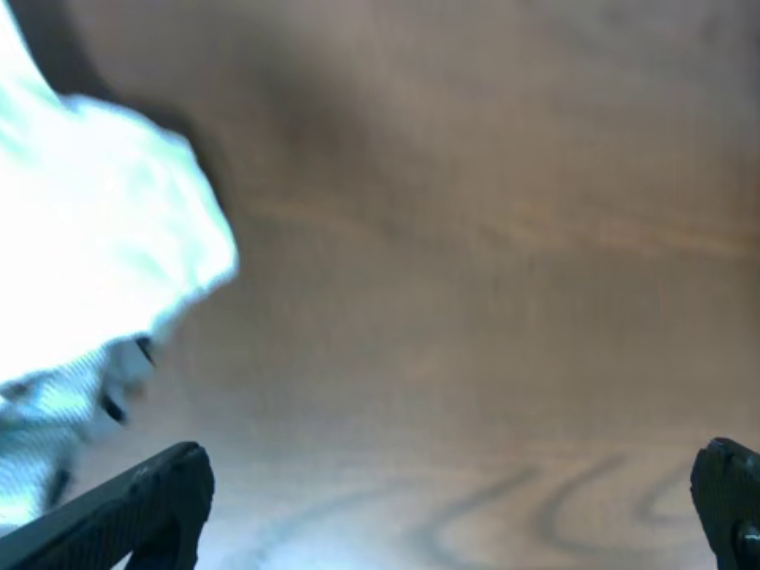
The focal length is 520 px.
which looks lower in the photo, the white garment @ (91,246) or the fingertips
The fingertips
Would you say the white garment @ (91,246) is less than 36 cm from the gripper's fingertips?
Yep
